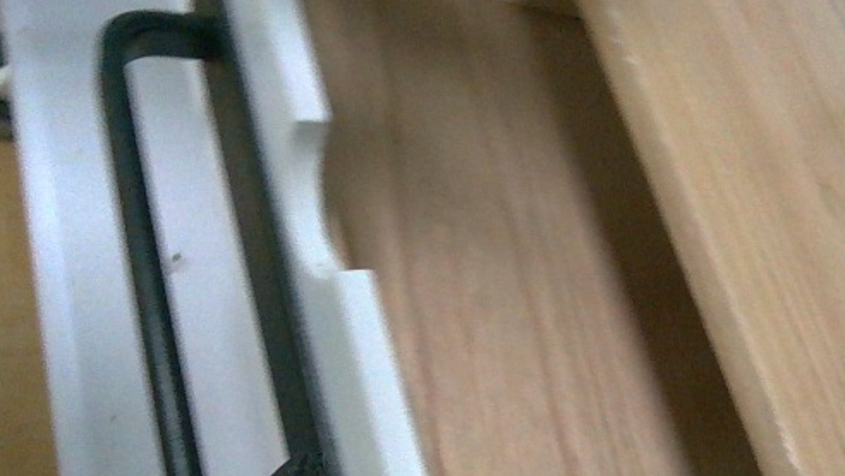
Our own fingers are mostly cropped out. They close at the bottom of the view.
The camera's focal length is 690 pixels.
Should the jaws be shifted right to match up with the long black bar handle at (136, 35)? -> no
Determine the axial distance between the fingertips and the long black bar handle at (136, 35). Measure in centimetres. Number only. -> 11.9
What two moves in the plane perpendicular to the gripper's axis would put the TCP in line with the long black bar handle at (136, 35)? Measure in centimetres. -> left 11.1, then up 4.0
